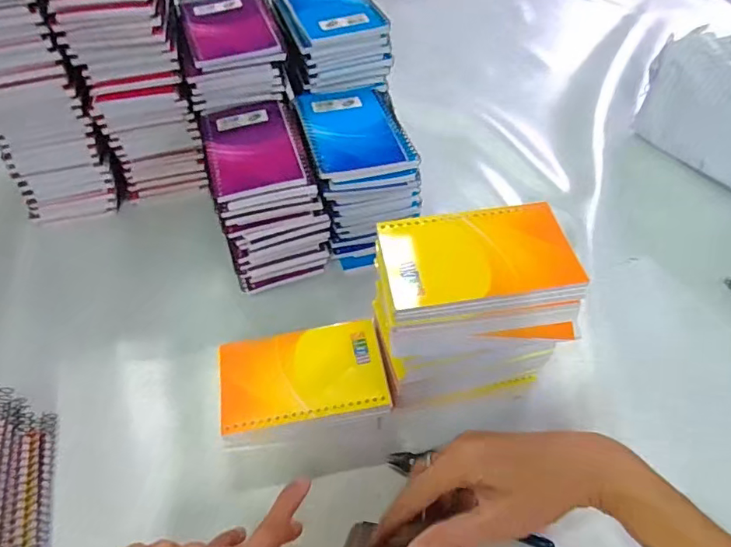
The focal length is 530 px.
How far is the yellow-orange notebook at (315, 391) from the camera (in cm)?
43.6
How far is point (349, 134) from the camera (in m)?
0.50
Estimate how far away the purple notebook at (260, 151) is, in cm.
49.8
